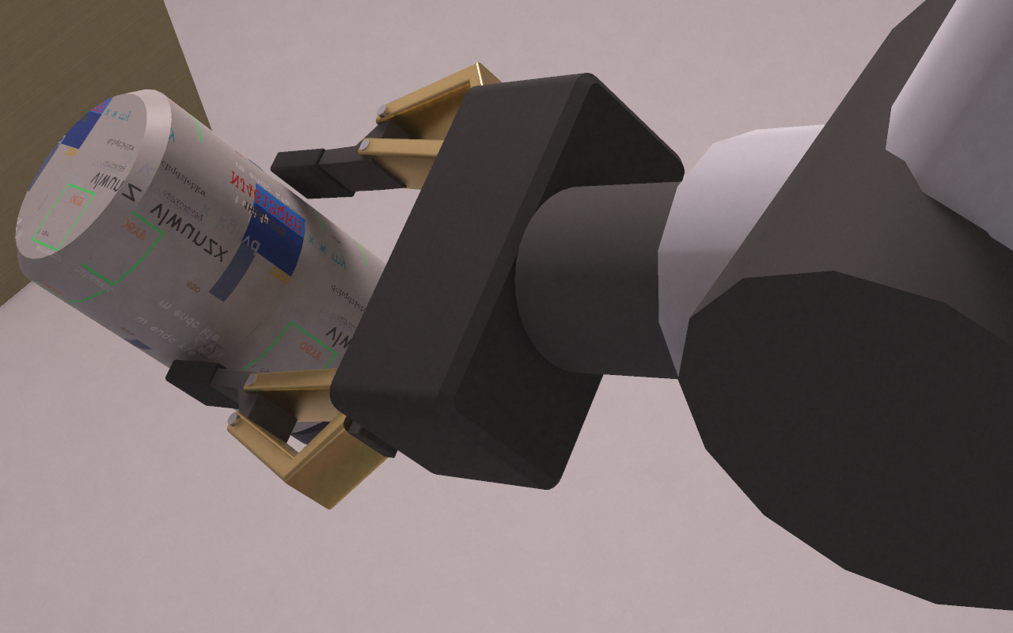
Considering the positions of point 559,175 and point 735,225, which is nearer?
point 735,225

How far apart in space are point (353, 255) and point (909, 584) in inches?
11.95

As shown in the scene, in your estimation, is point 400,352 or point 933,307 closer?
point 933,307

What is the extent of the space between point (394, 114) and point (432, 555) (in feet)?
5.160

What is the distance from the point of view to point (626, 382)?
229.2cm

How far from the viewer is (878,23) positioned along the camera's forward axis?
274.8cm

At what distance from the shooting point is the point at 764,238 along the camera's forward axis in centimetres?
38.2

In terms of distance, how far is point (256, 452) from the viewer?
56.1 centimetres

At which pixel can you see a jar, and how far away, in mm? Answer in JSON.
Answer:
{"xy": [191, 246], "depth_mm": 600}

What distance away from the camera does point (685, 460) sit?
7.155 ft

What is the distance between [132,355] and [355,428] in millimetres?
2022

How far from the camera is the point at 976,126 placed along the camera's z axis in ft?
1.129

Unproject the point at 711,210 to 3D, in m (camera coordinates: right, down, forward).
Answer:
(0.052, -0.027, 0.429)

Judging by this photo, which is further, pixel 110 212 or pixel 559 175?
pixel 110 212

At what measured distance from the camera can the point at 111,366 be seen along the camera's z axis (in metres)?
2.486

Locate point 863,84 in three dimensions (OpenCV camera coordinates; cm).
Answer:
(8.9, -5.8, 42.3)

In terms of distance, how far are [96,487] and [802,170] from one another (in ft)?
6.673

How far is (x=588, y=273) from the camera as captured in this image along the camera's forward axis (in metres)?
0.473
